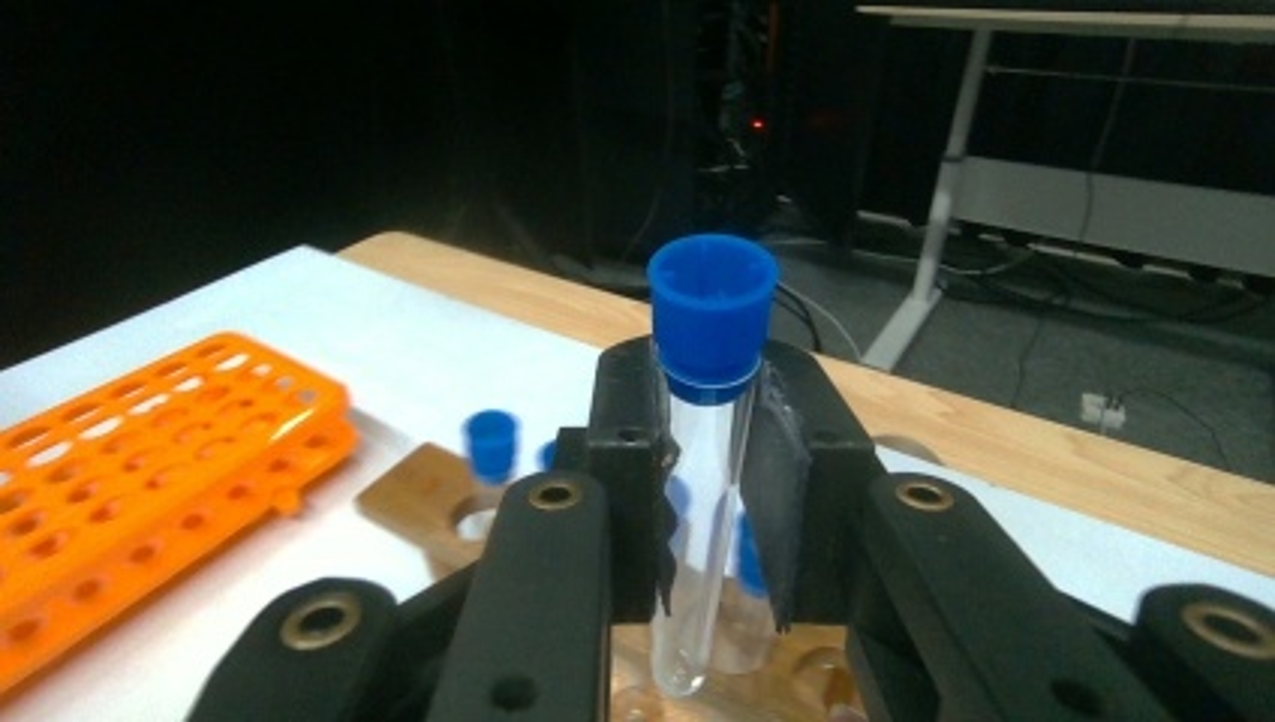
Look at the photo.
<question>Depth estimate for the orange rack, please. Give it in centimeters. Digits only.</question>
<answer>29.9</answer>
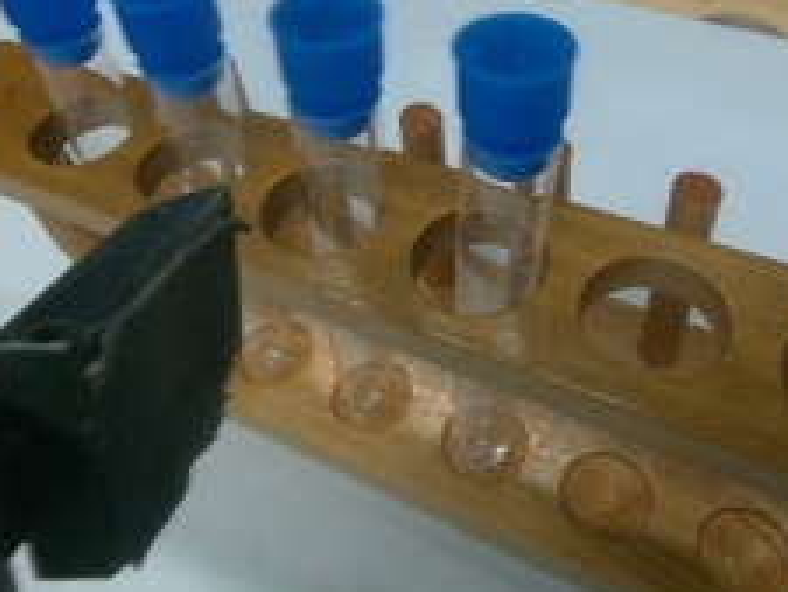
<question>Depth estimate for the blue cap @ x=513, y=47, please. Give it in centimeters. Digits only.</question>
<answer>10.2</answer>
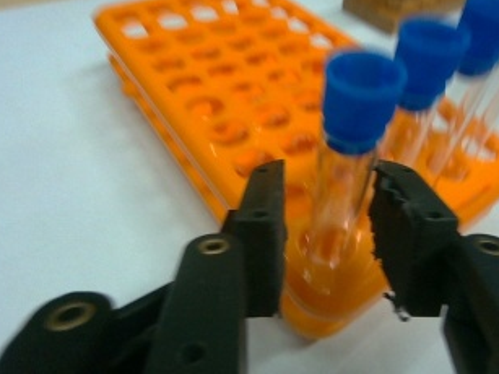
<question>Depth estimate for the test tube @ x=433, y=43, please. Give it in centimeters. Digits only.</question>
<answer>8.1</answer>
